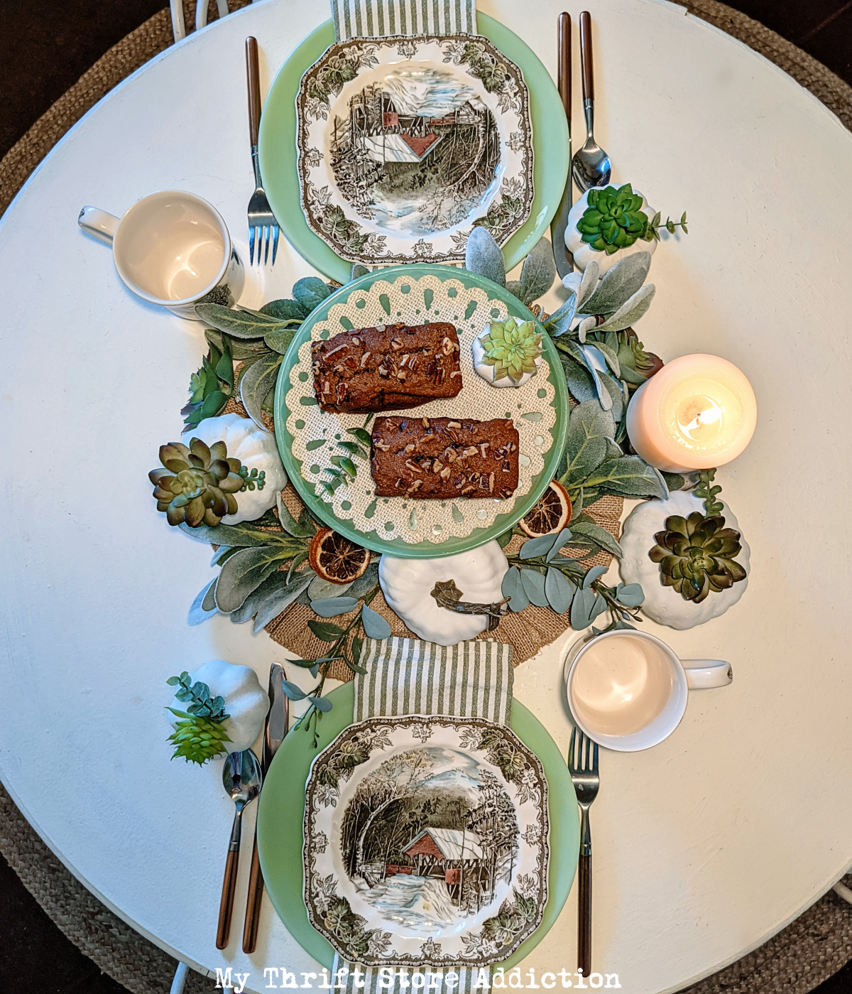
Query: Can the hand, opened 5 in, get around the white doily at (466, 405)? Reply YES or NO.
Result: NO
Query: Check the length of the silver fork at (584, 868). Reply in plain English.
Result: It measures roughly 7.8 in.
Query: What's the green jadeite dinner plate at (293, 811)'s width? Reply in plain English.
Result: Roughly 10.0 in.
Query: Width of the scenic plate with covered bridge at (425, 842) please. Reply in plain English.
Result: I'd put it at 7.8 in.
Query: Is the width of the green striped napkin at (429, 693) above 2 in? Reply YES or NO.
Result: YES
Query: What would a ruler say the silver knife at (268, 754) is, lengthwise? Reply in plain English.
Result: That's around 9.2 in.
